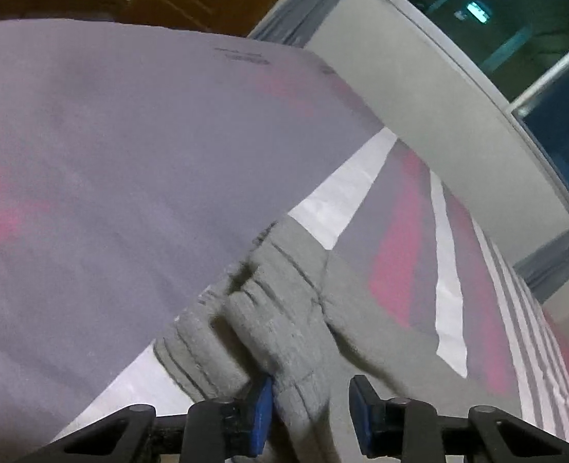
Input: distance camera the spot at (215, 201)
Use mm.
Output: Maybe 293mm.
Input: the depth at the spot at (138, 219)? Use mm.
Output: Maybe 228mm.
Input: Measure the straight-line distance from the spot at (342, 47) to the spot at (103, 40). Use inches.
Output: Approximately 65.1in.
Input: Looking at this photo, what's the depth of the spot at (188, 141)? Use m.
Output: Somewhere near 0.325m.
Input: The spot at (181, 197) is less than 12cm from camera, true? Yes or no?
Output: No
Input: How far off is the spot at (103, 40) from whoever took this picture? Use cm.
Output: 35.4cm or so.
